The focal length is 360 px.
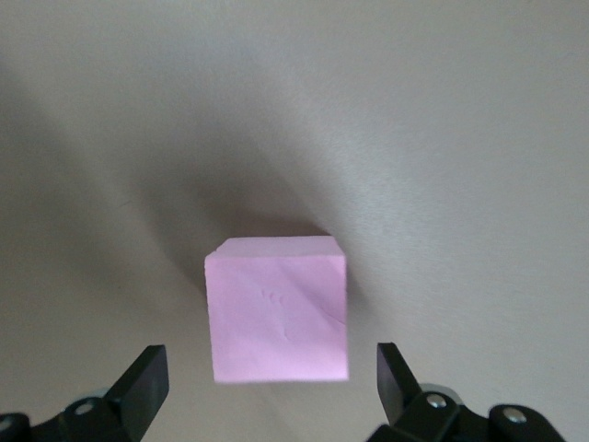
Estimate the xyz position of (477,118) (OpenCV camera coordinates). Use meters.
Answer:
(0.102, -0.059, 0.200)

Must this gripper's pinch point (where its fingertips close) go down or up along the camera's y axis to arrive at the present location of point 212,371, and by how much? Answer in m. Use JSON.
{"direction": "down", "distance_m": 0.033}

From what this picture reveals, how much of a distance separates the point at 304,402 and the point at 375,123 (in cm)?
17.4

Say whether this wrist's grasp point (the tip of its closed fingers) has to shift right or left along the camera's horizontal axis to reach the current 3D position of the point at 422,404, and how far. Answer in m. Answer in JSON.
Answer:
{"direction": "right", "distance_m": 0.048}

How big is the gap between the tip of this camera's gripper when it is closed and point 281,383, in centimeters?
7.0

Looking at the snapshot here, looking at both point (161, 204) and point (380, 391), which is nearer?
point (380, 391)

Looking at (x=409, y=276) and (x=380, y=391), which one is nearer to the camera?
(x=380, y=391)

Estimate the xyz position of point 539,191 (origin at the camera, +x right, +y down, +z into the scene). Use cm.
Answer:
(14.0, -1.8, 20.3)

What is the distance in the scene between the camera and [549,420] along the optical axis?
0.218 m

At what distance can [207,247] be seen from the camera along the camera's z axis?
0.212 meters

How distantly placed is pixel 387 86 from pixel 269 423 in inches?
8.50

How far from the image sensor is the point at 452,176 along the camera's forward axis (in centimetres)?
20.4

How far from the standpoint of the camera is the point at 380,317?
0.214 meters

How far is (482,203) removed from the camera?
0.672 ft

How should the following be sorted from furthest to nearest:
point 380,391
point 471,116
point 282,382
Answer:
point 282,382
point 471,116
point 380,391

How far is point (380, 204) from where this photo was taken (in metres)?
0.207

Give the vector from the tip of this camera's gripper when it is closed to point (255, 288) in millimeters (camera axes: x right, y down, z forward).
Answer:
(-7, -31, -9)

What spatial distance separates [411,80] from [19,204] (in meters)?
0.242

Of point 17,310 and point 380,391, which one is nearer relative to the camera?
point 380,391

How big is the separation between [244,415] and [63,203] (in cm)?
17.1

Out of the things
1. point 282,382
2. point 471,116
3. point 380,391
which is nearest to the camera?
point 380,391

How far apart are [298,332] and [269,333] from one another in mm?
13

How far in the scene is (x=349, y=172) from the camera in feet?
0.673

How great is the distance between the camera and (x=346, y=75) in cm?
19.9

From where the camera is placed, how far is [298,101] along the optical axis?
201 mm

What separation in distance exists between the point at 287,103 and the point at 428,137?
0.270 feet

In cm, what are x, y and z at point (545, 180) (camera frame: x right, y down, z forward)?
(14.3, -2.4, 20.2)
